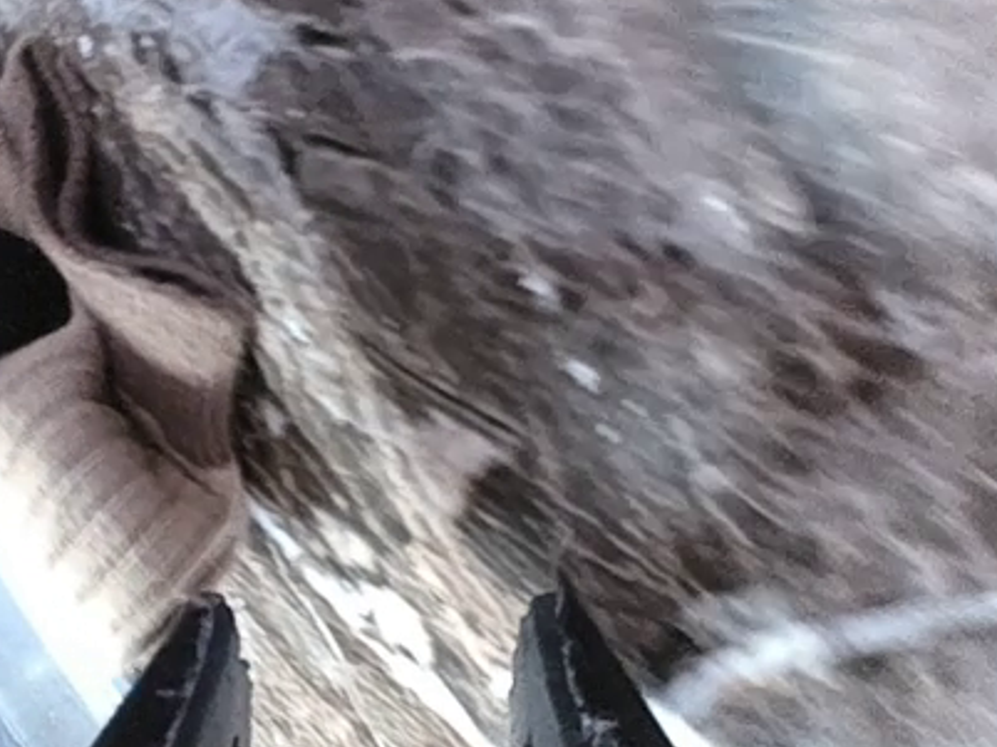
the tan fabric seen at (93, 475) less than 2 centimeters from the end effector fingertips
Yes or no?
no
